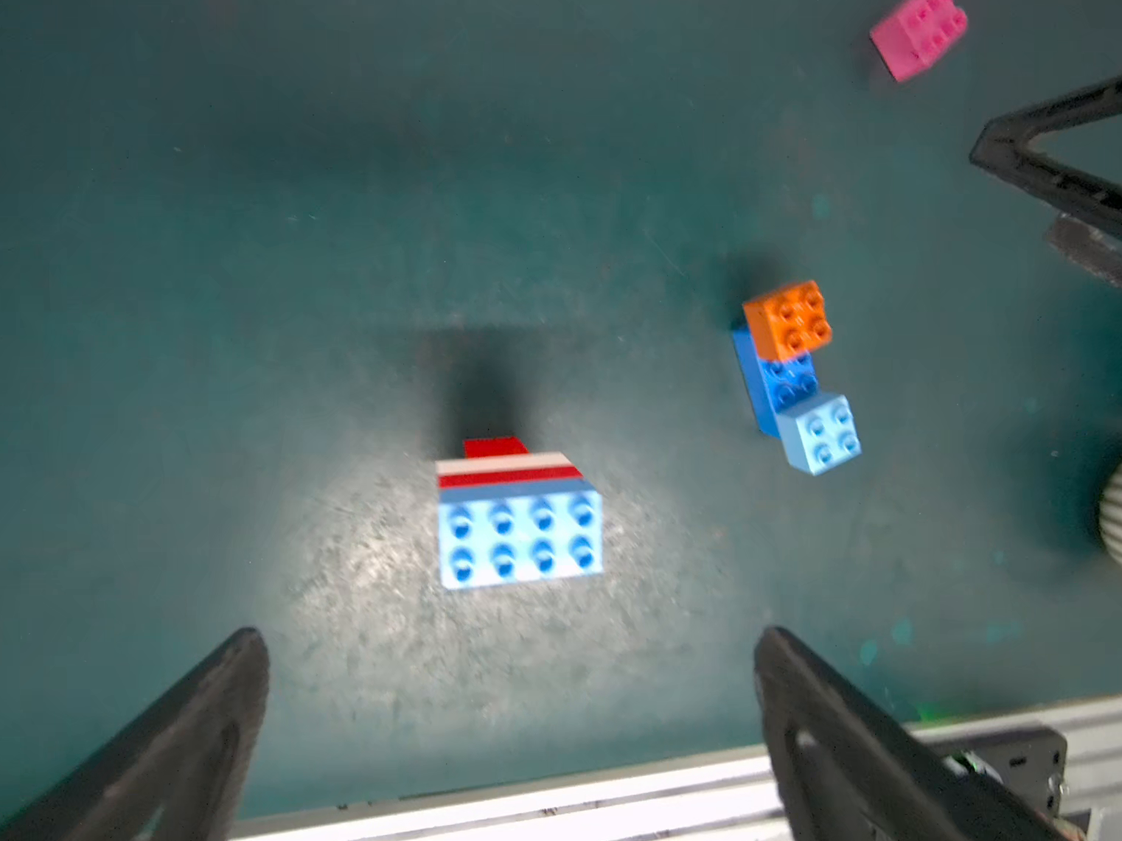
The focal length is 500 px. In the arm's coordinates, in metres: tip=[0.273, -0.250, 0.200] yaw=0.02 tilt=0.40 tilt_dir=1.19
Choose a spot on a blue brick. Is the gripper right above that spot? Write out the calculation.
Blue brick: pixel (523, 531)
Spot straight below the gripper: (469, 506)
Offset right in the picture ≈ 0.020 m
Offset up in the picture ≈ -0.009 m
Picture right, in the arm's axes = (cos(yaw), sin(yaw)) = (cos(0.02), sin(0.02)) = (1.000, 0.020)
Picture up, in the arm's axes = (-sin(yaw), cos(yaw)) = (-0.020, 1.000)
Move = offset right · picture right + offset up · picture up = 0.020 · (1.000, 0.020) + (-0.009) · (-0.020, 1.000) = (0.020, -0.009) m
New position = tip + move = (0.273, -0.250) + (0.020, -0.009) = (0.293, -0.259) m
Distance to move = √(0.020² + (-0.009)²) = 0.022 m
Lined up (within 0.02 m)? 0.022 ≥ 0.02, so no
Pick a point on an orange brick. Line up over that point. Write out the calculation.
Orange brick: pixel (788, 321)
Spot straight below the gripper: (469, 506)
Offset right in the picture ≈ 0.170 m
Offset up in the picture ≈ 0.066 m
Picture right, in the arm's axes = (cos(yaw), sin(yaw)) = (cos(0.02), sin(0.02)) = (1.000, 0.020)
Picture up, in the arm's axes = (-sin(yaw), cos(yaw)) = (-0.020, 1.000)
Move = offset right · picture right + offset up · picture up = 0.170 · (1.000, 0.020) + 0.066 · (-0.020, 1.000) = (0.169, 0.069) m
New position = tip + move = (0.273, -0.250) + (0.169, 0.069) = (0.442, -0.181) m
Distance to move = √(0.169² + 0.069²) = 0.183 m
Lined up before the move (within 0.02 m)? 0.183 ≥ 0.02, so no
